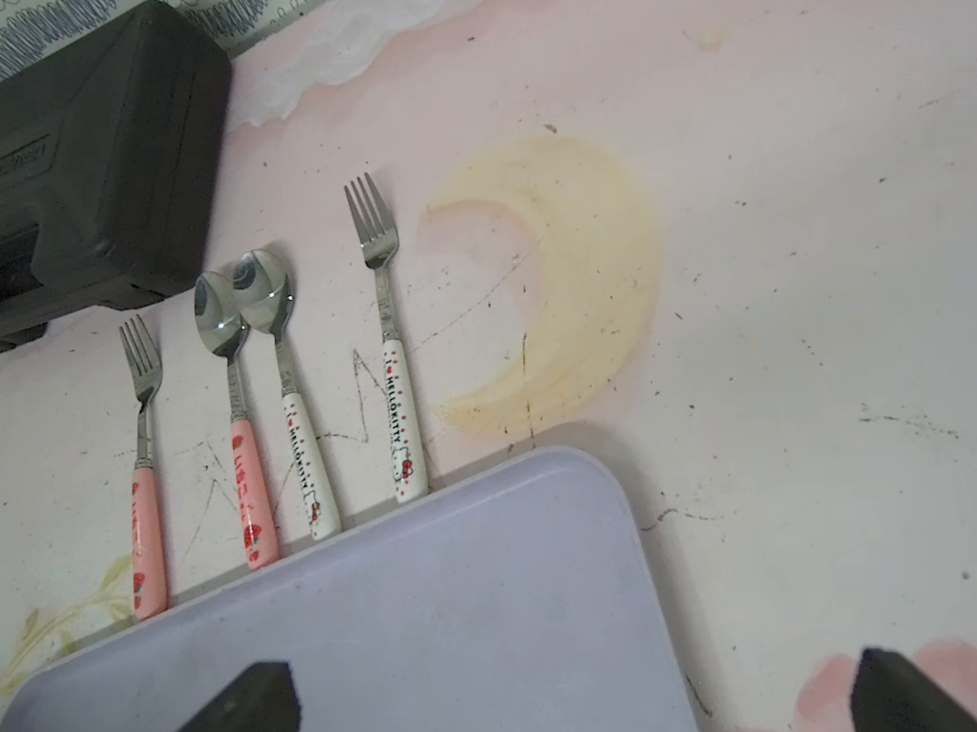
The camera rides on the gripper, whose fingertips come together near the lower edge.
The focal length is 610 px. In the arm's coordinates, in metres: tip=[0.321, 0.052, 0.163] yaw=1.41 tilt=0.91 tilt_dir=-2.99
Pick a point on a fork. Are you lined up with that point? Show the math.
Fork: at (372, 219)
Spot straight below the gripper: (721, 647)
Error right in the picture ≈ -0.185 m
Error up in the picture ≈ 0.210 m
Picture right, in the arm's axes = (cos(yaw), sin(yaw)) = (cos(1.41), sin(1.41)) = (0.160, 0.987)
Picture up, in the arm's axes = (-sin(yaw), cos(yaw)) = (-0.987, 0.160)
Move = error right · picture right + error up · picture up = -0.185 · (0.160, 0.987) + 0.210 · (-0.987, 0.160) = (-0.237, -0.149) m
Target = tip + move = (0.321, 0.052) + (-0.237, -0.149) = (0.084, -0.097) m
Length of the move = √((-0.237)² + (-0.149)²) = 0.280 m
Lined up (within 0.02 m)? 0.280 ≥ 0.02, so no
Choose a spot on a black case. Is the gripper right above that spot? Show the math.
Black case: at (70, 197)
Spot straight below the gripper: (721, 647)
Error right in the picture ≈ -0.360 m
Error up in the picture ≈ 0.226 m
Picture right, in the arm's axes = (cos(yaw), sin(yaw)) = (cos(1.41), sin(1.41)) = (0.160, 0.987)
Picture up, in the arm's axes = (-sin(yaw), cos(yaw)) = (-0.987, 0.160)
Move = error right · picture right + error up · picture up = -0.360 · (0.160, 0.987) + 0.226 · (-0.987, 0.160) = (-0.281, -0.319) m
Target = tip + move = (0.321, 0.052) + (-0.281, -0.319) = (0.040, -0.267) m
Length of the move = √((-0.281)² + (-0.319)²) = 0.425 m
Lined up (within 0.02 m)? 0.425 ≥ 0.02, so no
